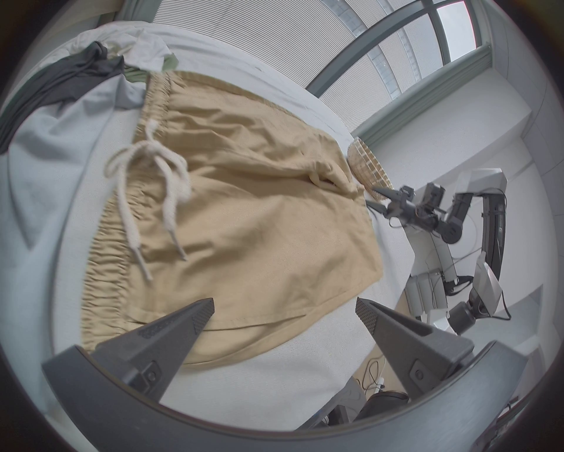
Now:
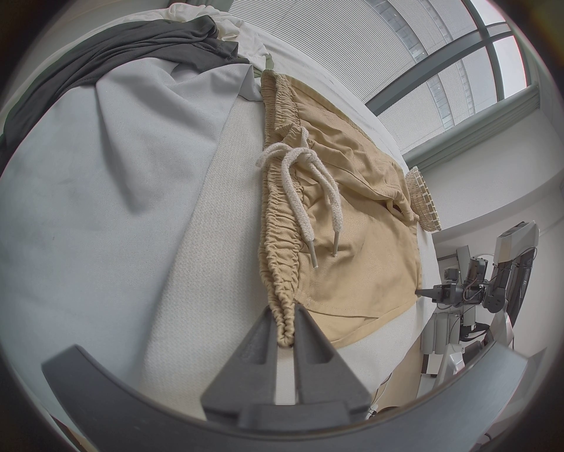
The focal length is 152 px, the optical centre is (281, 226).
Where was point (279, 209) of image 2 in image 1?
[108, 220]
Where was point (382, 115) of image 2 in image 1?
[325, 94]
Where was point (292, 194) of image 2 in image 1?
[120, 200]
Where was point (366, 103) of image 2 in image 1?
[307, 86]
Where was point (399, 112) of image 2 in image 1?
[340, 91]
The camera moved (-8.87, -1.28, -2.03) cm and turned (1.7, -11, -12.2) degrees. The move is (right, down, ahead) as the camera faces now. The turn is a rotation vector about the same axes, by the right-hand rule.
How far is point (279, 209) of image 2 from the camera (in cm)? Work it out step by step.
Same point in image 1: (108, 220)
Lens distortion: too large to triangulate
Depth ≈ 10.2 cm
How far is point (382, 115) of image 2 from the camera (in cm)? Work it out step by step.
Same point in image 1: (325, 94)
Lens distortion: too large to triangulate
Depth ≈ 102.2 cm
